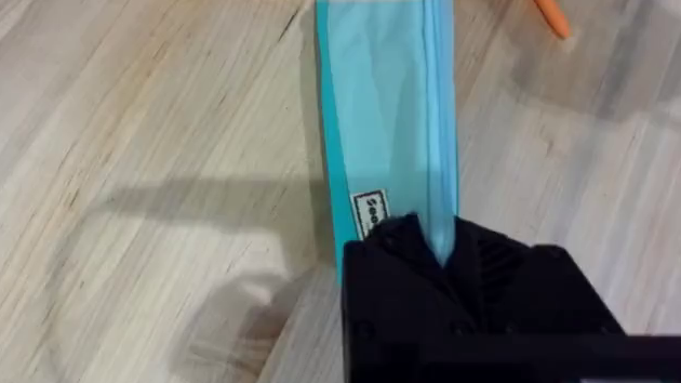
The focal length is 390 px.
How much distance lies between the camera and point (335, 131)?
0.780 ft

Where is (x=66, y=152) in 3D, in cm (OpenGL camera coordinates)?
(-16.3, 2.3, -23.3)

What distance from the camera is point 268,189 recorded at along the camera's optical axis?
0.832 ft

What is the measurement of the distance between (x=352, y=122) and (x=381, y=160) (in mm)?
31

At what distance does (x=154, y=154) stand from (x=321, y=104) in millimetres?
111

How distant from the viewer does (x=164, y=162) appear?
24.3 centimetres

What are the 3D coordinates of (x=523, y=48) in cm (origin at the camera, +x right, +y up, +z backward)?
(14.1, 11.0, -30.5)

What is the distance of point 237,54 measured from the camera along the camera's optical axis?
10.23 inches

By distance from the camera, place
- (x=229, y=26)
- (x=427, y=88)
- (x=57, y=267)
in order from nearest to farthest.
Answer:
1. (x=427, y=88)
2. (x=57, y=267)
3. (x=229, y=26)

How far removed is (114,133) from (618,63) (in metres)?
0.379

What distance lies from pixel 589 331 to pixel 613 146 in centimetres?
24.2

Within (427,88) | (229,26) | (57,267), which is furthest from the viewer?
(229,26)

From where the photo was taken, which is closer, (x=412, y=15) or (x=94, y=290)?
(x=412, y=15)

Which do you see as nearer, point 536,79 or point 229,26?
point 229,26

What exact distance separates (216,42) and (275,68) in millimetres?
41

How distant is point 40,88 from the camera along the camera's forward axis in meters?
0.234

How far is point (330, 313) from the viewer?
25.2 centimetres

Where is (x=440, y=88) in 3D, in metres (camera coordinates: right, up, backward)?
(0.046, 0.047, -0.181)

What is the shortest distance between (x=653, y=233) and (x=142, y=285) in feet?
1.219

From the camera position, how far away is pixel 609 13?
12.82 inches

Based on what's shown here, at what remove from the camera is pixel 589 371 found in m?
0.097

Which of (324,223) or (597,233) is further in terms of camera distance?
(597,233)

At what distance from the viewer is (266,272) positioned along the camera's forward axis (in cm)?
24.7
